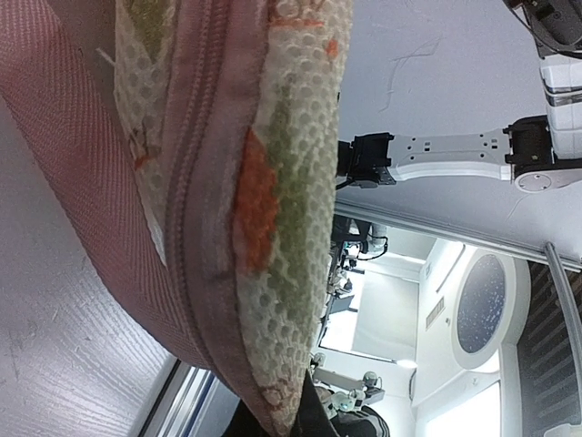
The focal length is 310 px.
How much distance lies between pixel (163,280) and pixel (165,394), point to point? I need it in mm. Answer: That's roughly 167 mm.
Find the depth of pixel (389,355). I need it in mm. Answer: Its depth is about 4529 mm.
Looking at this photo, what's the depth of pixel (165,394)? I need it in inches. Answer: Depth: 7.9 in.
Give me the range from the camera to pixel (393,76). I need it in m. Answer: Pixel (393,76) sits about 0.570 m away.
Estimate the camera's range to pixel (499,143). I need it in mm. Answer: 355 mm, roughly.
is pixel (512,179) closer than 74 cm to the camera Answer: Yes.
